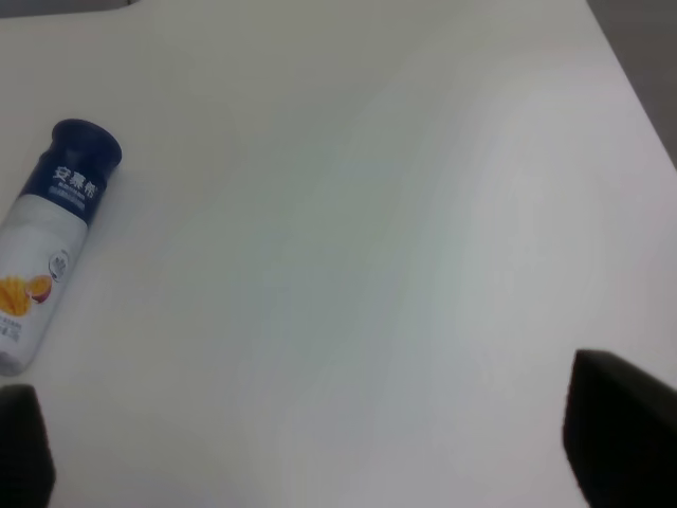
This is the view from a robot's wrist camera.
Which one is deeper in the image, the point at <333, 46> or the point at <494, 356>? The farther one is the point at <333, 46>.
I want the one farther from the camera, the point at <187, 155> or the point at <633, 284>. I'd go with the point at <187, 155>.
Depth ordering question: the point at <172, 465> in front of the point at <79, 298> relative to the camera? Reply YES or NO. YES
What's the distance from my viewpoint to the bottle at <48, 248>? Maybe 40.9 centimeters.
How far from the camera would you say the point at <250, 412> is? Approximately 39.0 centimeters.
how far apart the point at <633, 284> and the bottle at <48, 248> I get 38.4 centimeters.
